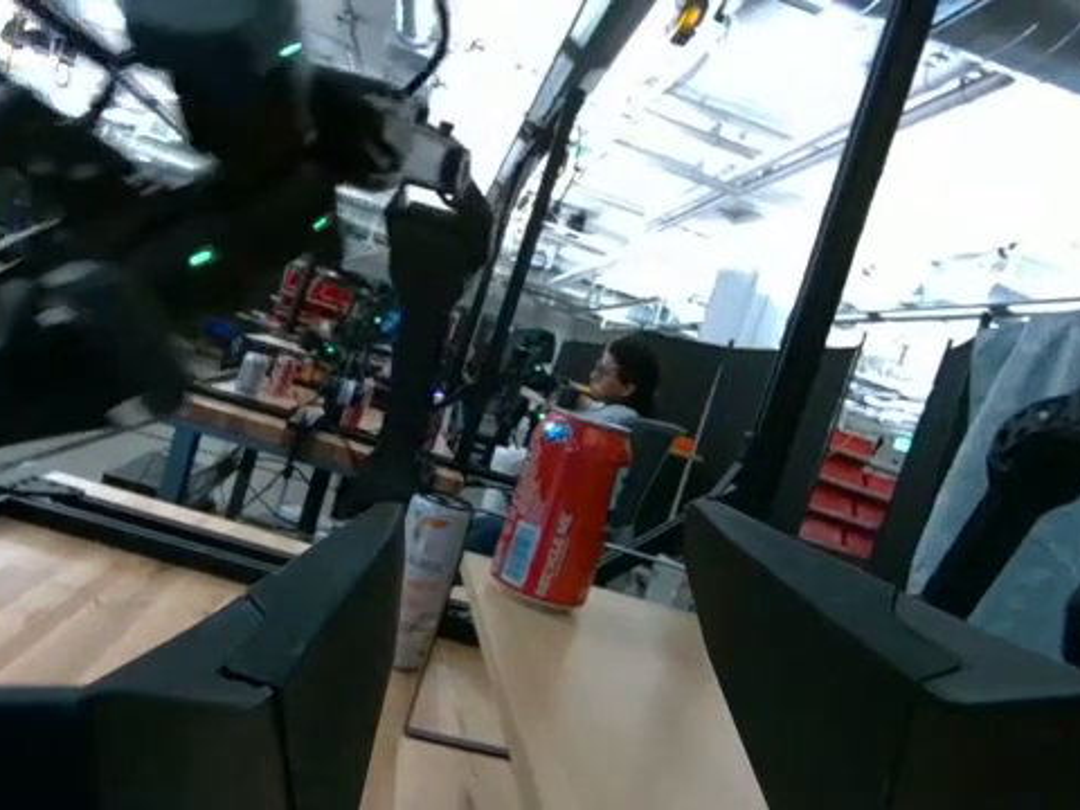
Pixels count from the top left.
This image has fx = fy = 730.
(1) How far does the red can at (550,550) lie from the point of view of this shot, in centimeters? Leave out the unit.
Solution: 45.4
(2) open gripper how much for the red can at (550,550), in centimeters? Leave out the unit.
Solution: 5.9
(3) What is the length of the red can at (550,550) at its widest or tallest, whichever is longer, in centimeters? Leave out the unit.
Solution: 11.7
